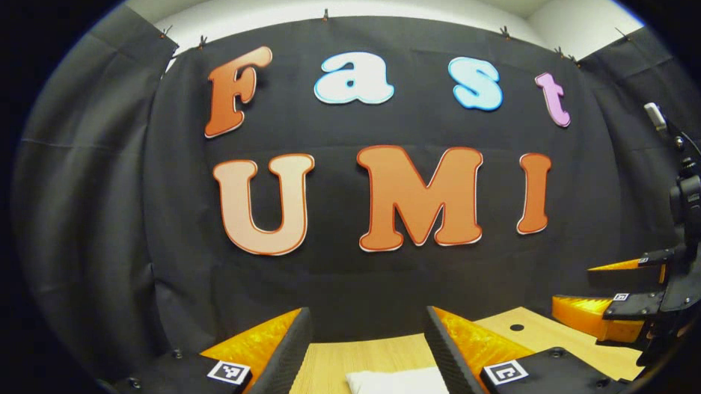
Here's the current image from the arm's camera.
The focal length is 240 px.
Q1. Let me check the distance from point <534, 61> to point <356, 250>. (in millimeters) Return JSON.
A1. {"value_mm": 978}

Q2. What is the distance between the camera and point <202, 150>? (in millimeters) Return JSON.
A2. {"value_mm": 610}

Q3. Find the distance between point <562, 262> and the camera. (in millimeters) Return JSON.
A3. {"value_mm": 504}

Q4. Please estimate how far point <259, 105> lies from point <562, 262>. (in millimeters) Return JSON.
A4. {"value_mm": 1064}

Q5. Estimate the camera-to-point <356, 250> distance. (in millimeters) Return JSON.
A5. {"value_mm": 597}

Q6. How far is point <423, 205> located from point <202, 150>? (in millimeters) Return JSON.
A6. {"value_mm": 655}

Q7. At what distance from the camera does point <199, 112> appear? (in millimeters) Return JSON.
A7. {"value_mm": 607}

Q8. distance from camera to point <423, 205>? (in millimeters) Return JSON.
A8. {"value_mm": 570}

